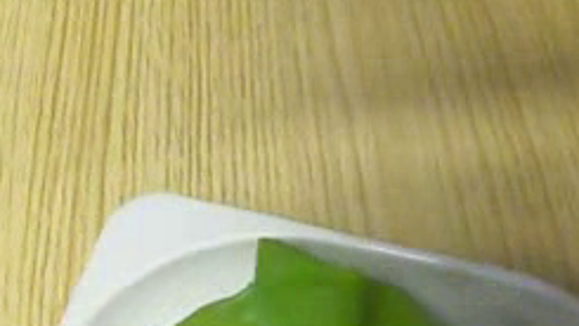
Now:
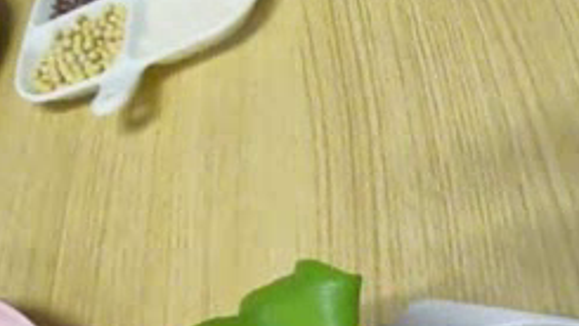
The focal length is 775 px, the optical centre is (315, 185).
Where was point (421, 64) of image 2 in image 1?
out of view
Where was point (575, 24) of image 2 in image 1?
out of view
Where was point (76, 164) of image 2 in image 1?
out of view
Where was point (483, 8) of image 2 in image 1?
out of view
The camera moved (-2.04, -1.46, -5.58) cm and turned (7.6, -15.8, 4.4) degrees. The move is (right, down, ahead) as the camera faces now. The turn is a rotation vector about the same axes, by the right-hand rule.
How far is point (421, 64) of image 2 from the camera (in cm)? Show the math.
In image 1: out of view, so can't triangulate
Estimated depth ≈ 32.3 cm
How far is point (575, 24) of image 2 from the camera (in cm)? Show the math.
In image 1: out of view, so can't triangulate
Estimated depth ≈ 30.1 cm
